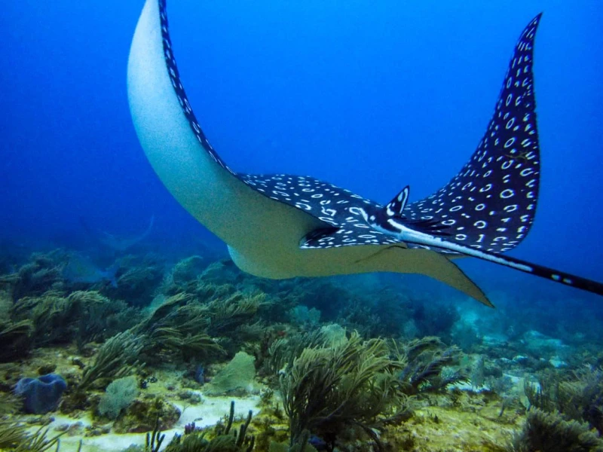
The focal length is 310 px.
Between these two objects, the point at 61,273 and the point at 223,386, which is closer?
the point at 223,386

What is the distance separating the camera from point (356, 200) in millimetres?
3711

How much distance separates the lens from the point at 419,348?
14.1 feet

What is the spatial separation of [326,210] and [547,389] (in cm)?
337

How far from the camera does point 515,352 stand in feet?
27.4

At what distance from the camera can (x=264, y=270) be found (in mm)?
4023

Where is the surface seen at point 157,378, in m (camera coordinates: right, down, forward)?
(-1.50, 1.59, 3.18)

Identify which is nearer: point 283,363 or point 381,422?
point 381,422

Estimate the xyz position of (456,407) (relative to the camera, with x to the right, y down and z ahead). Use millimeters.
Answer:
(1690, 1986, 3338)

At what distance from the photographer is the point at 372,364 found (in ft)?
8.36

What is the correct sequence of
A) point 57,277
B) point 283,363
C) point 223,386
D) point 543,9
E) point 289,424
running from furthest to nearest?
point 543,9 > point 57,277 > point 283,363 > point 223,386 > point 289,424

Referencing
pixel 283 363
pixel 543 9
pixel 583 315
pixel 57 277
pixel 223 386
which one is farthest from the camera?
pixel 543 9

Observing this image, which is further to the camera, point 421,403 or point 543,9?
point 543,9

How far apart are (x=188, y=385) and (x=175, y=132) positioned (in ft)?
8.18

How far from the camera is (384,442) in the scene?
2273mm

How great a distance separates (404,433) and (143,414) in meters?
2.05

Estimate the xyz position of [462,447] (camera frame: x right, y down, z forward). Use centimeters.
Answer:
(121, 167, 230)

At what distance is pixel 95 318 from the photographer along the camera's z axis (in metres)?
4.09

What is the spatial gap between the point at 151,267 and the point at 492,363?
9.24 meters

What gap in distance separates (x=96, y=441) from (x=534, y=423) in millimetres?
3217

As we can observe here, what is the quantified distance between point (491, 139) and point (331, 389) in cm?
359

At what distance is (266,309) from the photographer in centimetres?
581

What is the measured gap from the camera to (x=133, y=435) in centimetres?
221
